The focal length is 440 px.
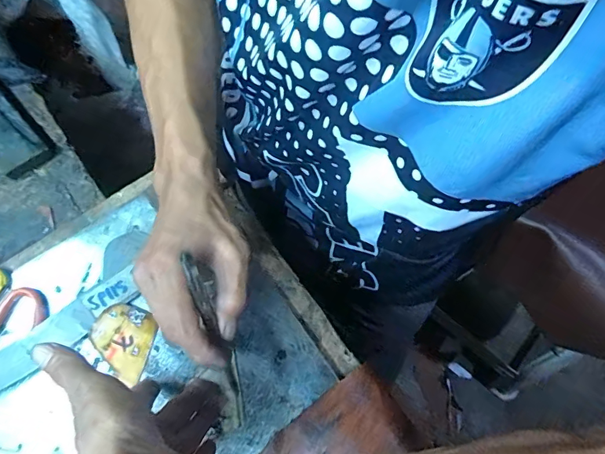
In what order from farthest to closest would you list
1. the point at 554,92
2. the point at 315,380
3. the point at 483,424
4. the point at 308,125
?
the point at 483,424
the point at 315,380
the point at 308,125
the point at 554,92

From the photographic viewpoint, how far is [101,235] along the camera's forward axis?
0.41 m

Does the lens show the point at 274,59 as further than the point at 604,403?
No

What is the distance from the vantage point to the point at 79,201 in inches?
18.12

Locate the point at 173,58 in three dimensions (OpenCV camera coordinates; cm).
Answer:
(-9.9, -13.0, 33.6)

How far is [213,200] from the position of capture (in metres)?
0.32

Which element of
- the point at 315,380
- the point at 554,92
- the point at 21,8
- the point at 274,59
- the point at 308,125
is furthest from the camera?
the point at 21,8

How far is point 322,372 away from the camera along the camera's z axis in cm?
36.7

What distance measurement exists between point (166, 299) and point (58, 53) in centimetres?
78.8

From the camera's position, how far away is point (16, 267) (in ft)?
1.33

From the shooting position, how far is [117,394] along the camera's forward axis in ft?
0.79

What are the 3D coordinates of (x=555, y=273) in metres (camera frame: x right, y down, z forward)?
(0.514, 0.095, 0.884)

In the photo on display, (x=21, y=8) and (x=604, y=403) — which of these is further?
(x=604, y=403)

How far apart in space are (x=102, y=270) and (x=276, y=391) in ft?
0.63

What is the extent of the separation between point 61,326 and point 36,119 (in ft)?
0.87

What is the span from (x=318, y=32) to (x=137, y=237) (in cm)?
28.4

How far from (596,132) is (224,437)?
32.9cm

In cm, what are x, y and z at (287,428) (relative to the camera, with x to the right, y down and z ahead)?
(-1.3, 16.4, 35.5)

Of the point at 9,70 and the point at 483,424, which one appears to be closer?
the point at 9,70

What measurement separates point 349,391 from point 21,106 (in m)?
0.48

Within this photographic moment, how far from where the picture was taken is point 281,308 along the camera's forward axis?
388 millimetres

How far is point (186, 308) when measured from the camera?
285mm

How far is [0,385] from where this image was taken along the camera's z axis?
366 mm
